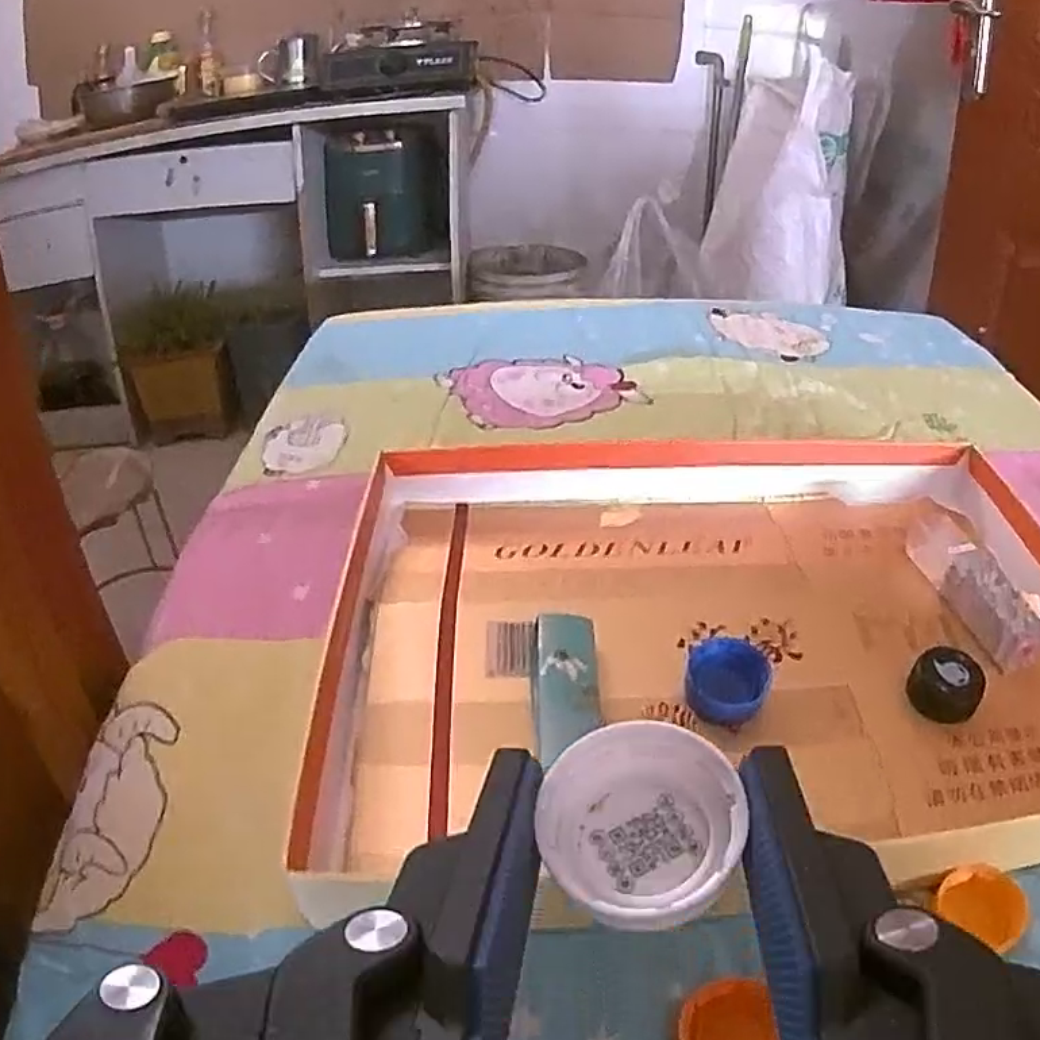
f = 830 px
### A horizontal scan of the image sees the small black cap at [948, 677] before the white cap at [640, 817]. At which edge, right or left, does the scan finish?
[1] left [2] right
1

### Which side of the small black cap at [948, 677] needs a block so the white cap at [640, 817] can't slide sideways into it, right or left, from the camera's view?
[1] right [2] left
2

